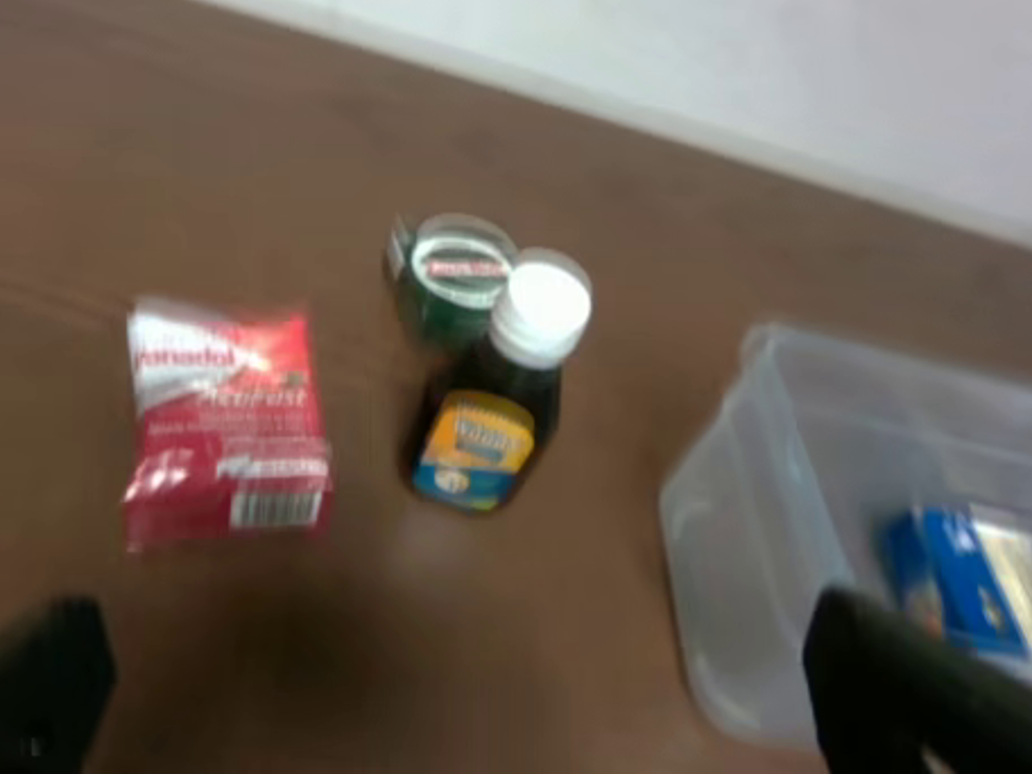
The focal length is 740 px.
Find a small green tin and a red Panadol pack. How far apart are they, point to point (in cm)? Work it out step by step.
Small green tin: at (451, 252), depth ≈ 37.8 cm
Red Panadol pack: at (231, 476), depth ≈ 24.7 cm
Offset in the image plane ≈ 12.2 cm
Depth offset = 37.8 - 24.7 = 13.1 cm
Total distance = sqrt(offset in the image plane^2 + depth offset^2) = sqrt(12.2^2 + 13.1^2) = 17.9 cm
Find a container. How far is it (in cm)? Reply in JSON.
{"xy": [858, 426], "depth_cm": 30.2}
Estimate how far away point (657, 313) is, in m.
0.440
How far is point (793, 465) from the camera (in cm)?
22.8
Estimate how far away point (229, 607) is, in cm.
25.2
